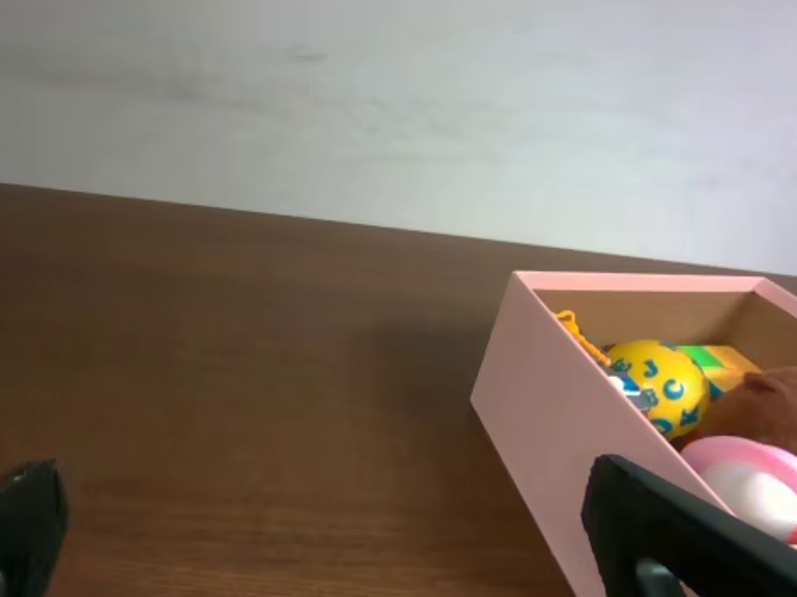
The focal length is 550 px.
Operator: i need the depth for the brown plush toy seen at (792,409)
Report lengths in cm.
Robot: I'd say 28.8 cm.
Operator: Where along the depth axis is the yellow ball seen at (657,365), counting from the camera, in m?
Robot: 0.335 m or so.
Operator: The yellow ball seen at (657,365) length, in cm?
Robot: Maybe 6.0 cm.
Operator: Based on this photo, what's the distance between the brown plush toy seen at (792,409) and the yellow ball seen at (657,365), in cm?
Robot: Around 6.7 cm.
